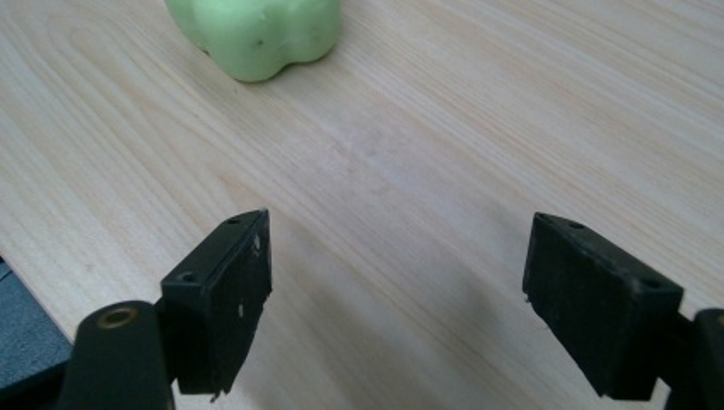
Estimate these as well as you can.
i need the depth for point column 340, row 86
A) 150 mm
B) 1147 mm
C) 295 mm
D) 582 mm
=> A) 150 mm
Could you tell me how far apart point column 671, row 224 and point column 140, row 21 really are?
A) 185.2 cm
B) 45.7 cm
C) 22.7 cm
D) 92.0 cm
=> C) 22.7 cm
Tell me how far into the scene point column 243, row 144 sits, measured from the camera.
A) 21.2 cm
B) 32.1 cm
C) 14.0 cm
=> C) 14.0 cm
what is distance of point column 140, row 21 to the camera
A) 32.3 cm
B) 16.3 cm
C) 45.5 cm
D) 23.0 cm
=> B) 16.3 cm
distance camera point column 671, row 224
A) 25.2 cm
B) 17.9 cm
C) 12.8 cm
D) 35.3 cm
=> C) 12.8 cm
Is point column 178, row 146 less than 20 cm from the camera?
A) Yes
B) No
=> A) Yes
